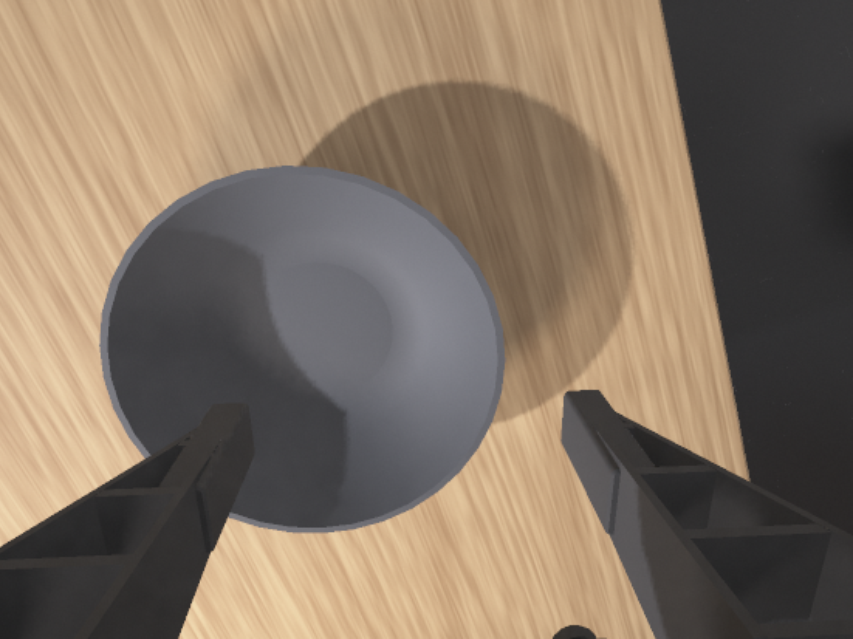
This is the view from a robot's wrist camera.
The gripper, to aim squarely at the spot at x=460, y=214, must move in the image up.
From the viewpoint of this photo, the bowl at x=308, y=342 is 241 mm away.
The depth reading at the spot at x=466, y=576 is 287 mm.
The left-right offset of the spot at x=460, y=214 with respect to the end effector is 26 mm to the right.
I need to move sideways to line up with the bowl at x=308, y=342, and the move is 46 mm to the left.
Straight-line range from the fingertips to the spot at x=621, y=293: 155 mm.
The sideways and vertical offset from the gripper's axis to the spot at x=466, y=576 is 34 mm to the right and 175 mm down.
